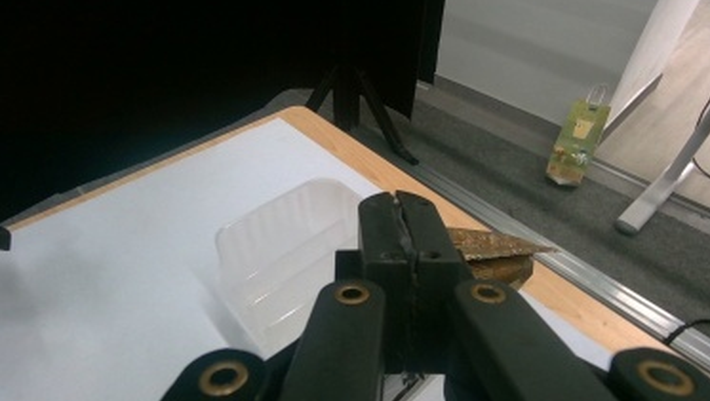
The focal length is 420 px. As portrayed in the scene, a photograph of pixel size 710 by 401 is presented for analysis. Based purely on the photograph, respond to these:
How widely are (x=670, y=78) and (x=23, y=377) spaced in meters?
2.730

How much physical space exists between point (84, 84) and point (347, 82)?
0.926 metres

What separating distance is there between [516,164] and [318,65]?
0.854 metres

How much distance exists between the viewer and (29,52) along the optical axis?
2.699 feet

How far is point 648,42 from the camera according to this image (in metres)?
1.453

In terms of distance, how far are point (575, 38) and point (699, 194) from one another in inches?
28.57

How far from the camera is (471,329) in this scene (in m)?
0.063

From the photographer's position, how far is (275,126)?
2.074 feet

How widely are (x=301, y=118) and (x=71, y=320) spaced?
0.415 m

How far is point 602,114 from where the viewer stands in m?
1.422

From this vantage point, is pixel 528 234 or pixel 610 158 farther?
pixel 610 158

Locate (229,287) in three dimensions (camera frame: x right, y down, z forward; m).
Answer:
(-0.105, 0.073, 0.346)

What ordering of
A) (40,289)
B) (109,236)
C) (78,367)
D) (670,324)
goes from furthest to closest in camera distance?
(670,324) → (109,236) → (40,289) → (78,367)

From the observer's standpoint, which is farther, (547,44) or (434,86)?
(434,86)

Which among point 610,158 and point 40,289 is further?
point 610,158

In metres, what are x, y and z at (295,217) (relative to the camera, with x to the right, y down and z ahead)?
(-0.058, 0.017, 0.406)

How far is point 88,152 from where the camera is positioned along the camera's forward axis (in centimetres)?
102.1

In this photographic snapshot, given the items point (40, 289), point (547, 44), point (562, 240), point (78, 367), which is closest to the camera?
point (78, 367)

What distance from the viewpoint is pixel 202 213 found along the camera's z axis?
50.0 centimetres

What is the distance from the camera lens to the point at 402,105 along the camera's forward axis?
1.542m

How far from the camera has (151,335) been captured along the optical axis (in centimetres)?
38.5

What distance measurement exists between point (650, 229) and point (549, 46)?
0.746 meters

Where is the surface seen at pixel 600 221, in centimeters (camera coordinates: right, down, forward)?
(83.7, 7.2, 139.9)
